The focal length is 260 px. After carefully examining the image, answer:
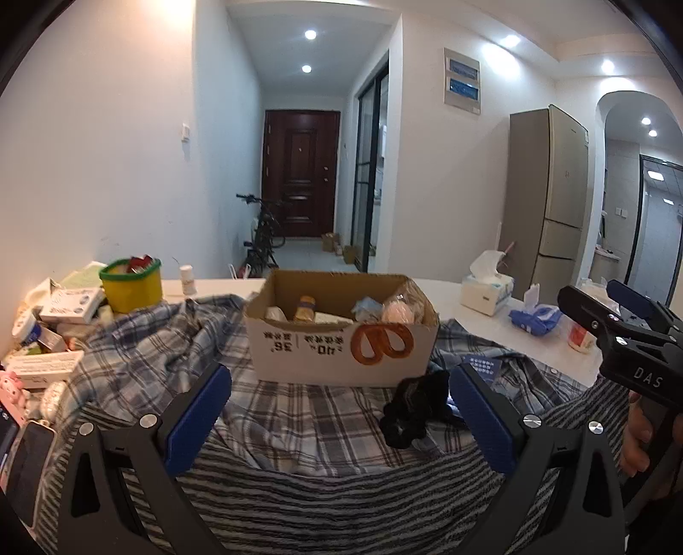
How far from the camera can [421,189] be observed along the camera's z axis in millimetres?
1593

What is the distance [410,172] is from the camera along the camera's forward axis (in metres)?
1.543

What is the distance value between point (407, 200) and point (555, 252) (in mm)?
1143

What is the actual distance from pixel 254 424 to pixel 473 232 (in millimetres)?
1960

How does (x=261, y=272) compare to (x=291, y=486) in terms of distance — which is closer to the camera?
(x=291, y=486)

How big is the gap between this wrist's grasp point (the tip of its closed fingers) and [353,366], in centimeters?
16.6

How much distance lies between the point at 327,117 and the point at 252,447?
14.418 feet

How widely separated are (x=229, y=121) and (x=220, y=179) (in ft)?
1.845

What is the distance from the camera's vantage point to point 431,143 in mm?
1477

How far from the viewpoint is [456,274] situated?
6.152ft

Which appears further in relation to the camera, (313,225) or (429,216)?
(313,225)

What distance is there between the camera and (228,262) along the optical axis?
2.209m

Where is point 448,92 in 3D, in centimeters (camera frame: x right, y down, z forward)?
(73.9, -135.9, 132.6)

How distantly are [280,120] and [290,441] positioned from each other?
14.293 feet

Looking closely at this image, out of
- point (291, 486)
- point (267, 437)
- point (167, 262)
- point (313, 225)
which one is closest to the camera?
point (291, 486)

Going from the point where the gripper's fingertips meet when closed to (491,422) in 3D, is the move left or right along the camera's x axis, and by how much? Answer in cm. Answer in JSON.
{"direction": "right", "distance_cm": 5.1}

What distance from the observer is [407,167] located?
1.528 meters

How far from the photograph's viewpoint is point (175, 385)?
0.254 meters

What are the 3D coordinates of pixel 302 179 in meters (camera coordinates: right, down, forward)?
(-0.620, -1.733, 3.884)

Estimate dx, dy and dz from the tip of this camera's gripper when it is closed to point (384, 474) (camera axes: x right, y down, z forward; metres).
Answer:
(0.036, 0.120, 0.046)

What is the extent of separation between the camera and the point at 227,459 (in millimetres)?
146

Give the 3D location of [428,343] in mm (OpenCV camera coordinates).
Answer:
(96, 60, 272)

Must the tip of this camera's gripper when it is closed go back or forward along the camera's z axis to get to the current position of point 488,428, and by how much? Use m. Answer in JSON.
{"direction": "back", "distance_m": 0.061}

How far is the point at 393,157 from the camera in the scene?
1.583 m

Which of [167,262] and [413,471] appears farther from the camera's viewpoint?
[167,262]

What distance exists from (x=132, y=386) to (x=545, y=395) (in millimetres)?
523

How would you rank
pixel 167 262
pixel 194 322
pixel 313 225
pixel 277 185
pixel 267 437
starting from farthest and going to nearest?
1. pixel 313 225
2. pixel 277 185
3. pixel 167 262
4. pixel 194 322
5. pixel 267 437
